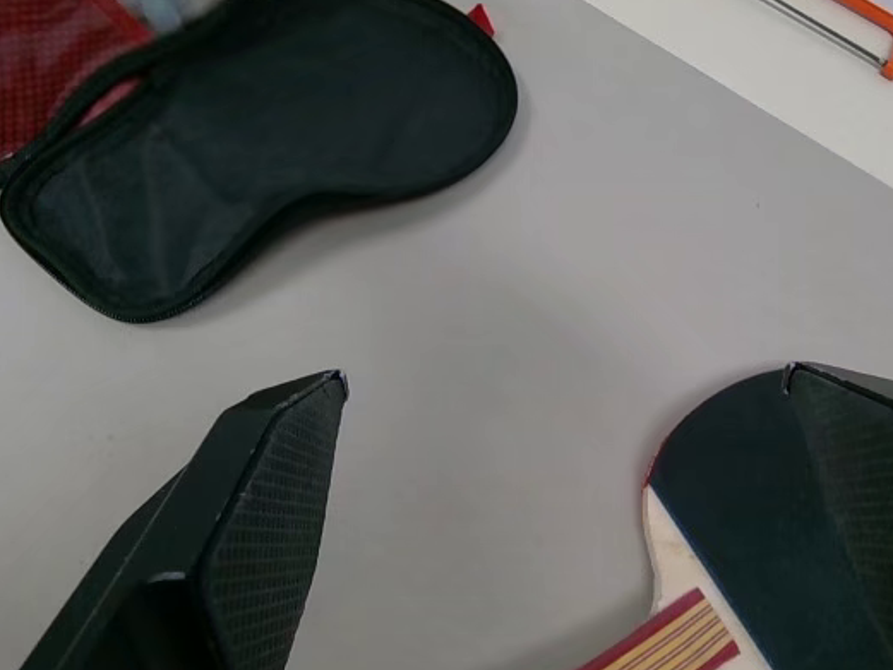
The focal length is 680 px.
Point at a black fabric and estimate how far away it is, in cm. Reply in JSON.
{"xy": [338, 96], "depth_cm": 36.6}
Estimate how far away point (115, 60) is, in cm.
33.9
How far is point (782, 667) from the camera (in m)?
0.228
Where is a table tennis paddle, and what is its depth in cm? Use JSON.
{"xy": [693, 645], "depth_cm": 22.4}
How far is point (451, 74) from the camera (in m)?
0.391
